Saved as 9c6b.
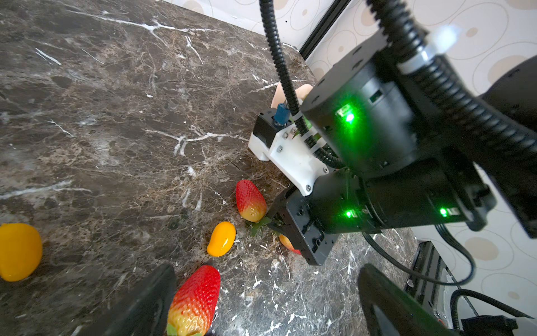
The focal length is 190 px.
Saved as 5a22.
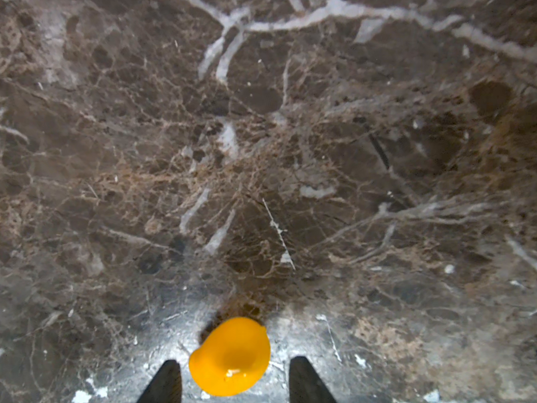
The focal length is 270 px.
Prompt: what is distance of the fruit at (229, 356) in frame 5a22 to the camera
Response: 11.4cm

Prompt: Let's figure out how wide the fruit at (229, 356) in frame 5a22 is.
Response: 3.8cm

